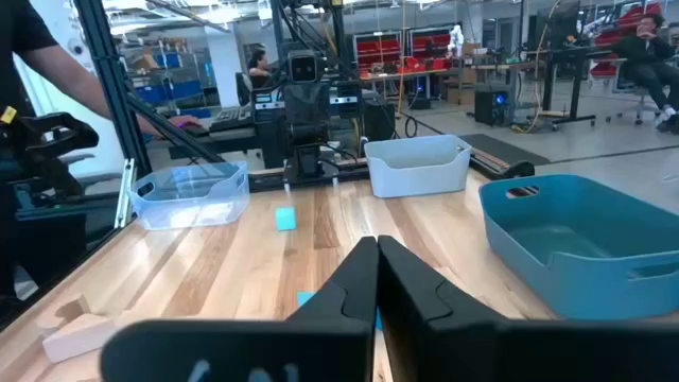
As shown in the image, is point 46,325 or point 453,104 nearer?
point 46,325

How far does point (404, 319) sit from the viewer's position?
0.072 metres

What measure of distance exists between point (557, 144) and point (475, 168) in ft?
12.049

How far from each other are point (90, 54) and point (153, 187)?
271 mm

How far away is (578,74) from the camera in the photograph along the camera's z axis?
4284mm

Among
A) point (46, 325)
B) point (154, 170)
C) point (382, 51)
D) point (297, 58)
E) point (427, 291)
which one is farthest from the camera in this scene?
point (382, 51)

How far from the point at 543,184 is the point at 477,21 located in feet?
16.432

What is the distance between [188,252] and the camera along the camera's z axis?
536 mm

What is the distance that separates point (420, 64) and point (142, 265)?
5.075 meters

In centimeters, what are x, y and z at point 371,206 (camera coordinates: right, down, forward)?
(5.2, 2.5, 63.8)

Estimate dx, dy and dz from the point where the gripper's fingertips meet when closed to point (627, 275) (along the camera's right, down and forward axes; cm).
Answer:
(22.8, 5.1, 17.7)

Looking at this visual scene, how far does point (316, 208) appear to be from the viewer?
652 millimetres

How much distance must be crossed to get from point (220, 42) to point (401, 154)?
4581 millimetres

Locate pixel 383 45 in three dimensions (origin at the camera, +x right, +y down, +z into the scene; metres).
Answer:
(0.578, -2.137, 4.955)

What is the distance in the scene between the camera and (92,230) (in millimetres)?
747

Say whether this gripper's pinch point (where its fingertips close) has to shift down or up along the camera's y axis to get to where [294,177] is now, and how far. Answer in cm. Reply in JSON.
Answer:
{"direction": "up", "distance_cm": 5.3}

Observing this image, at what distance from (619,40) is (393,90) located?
8.909ft

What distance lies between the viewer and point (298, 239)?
0.543 metres

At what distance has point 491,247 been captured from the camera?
0.454m

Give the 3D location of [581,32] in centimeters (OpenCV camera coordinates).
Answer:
(277.2, -187.0, 395.9)

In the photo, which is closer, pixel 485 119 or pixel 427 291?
pixel 427 291

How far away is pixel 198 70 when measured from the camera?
4.584 metres

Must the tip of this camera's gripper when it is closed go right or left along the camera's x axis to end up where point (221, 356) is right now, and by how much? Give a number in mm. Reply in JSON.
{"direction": "left", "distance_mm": 23}

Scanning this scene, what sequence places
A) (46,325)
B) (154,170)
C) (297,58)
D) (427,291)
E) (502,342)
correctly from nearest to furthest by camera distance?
(502,342) → (427,291) → (46,325) → (297,58) → (154,170)

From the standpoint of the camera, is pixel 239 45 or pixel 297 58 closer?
pixel 297 58

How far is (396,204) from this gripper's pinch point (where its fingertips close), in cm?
53.1

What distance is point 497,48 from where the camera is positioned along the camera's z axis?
464.2 centimetres
